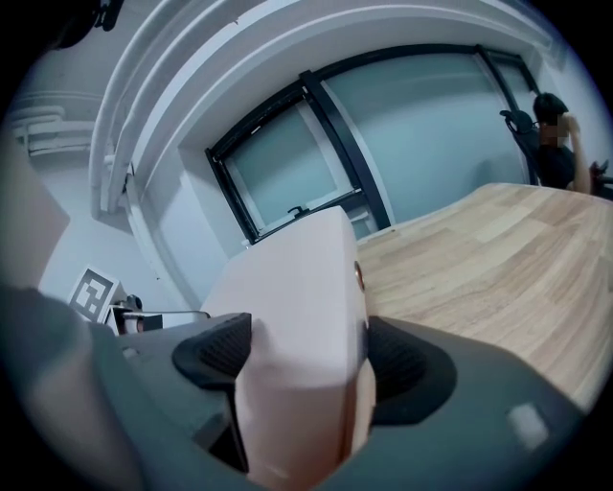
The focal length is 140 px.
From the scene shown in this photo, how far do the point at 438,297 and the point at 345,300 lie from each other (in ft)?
0.774

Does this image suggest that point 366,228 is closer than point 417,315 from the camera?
No

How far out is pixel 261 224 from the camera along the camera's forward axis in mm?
1127

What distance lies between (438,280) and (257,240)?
1.090m

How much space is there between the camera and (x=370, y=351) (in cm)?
7.0

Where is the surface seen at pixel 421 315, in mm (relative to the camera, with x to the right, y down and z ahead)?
(182, 112, 180)

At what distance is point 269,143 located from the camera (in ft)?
2.948

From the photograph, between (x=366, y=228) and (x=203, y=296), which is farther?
(x=203, y=296)

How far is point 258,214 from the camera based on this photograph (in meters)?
1.106

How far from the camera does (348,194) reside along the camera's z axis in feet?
2.806

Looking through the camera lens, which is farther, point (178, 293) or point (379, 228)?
point (178, 293)

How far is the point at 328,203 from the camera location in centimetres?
89.9

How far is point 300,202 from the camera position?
100.3cm

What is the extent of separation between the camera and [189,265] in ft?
3.326

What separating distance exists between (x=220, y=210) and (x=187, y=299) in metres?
0.917

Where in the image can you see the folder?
(297, 287)

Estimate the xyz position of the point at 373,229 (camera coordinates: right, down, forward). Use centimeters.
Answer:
(44.8, -10.5, 93.1)

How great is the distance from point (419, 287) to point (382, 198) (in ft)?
2.574
